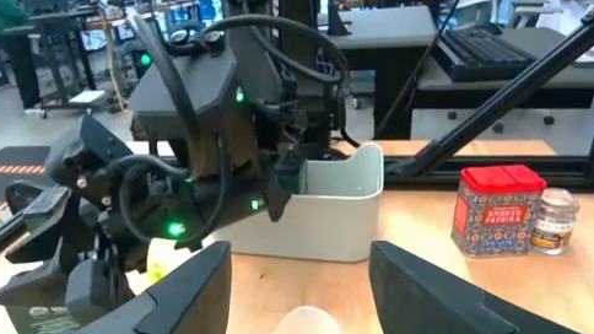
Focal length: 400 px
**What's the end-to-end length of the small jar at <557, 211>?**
6.6 cm

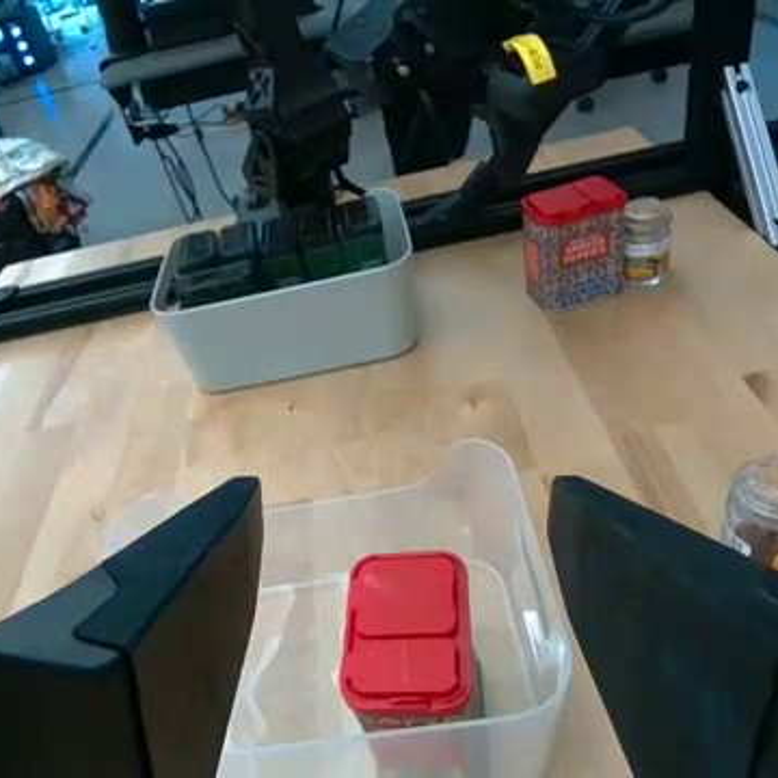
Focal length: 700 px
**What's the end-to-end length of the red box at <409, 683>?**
6.6 cm

